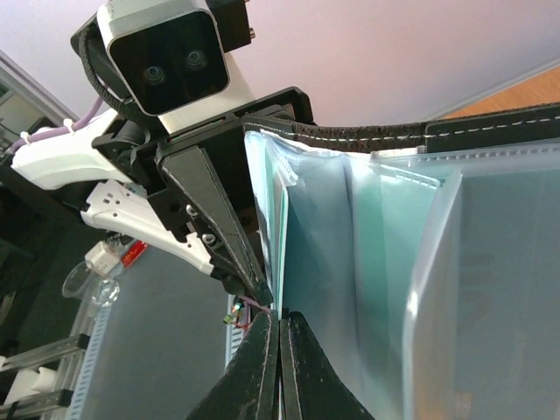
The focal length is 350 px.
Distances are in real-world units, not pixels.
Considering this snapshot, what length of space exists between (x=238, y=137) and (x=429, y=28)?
1.895 feet

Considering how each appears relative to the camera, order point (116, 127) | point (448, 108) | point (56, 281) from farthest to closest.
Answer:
point (56, 281), point (448, 108), point (116, 127)

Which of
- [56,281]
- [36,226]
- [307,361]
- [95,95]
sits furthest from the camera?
[36,226]

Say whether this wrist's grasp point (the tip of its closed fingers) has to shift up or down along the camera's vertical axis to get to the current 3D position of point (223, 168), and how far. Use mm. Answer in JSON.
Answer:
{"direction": "up", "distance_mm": 54}

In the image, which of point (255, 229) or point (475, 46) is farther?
point (475, 46)

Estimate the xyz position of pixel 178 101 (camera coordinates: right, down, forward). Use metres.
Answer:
(-0.046, -0.049, 0.158)

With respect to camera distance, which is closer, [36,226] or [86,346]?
[86,346]

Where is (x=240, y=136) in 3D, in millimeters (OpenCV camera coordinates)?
(-19, -36, 174)

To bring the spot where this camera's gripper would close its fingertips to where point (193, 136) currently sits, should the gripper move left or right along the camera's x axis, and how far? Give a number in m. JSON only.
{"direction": "left", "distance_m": 0.043}

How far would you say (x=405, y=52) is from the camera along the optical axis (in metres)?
0.622

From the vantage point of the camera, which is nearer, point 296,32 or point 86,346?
point 296,32

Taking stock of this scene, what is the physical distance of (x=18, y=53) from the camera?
0.581 m

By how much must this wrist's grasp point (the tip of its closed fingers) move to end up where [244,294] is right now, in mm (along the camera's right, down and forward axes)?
(-52, 101, 440)

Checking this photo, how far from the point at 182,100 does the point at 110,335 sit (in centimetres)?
74.3

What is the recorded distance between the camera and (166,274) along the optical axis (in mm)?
769

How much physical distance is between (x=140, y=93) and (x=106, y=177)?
247 millimetres

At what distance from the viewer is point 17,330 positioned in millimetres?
2670

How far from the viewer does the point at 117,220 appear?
46.7cm

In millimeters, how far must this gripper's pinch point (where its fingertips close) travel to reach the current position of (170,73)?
112

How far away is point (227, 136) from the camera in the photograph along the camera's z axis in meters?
0.172

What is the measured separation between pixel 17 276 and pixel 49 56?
343.0 cm

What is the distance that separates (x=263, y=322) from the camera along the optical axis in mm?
83

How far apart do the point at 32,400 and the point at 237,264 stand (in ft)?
2.819

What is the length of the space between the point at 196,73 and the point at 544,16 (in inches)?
28.32

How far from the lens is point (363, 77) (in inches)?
25.69

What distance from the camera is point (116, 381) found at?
65.5 centimetres

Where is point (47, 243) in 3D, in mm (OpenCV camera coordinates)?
(-2262, 356, 3352)
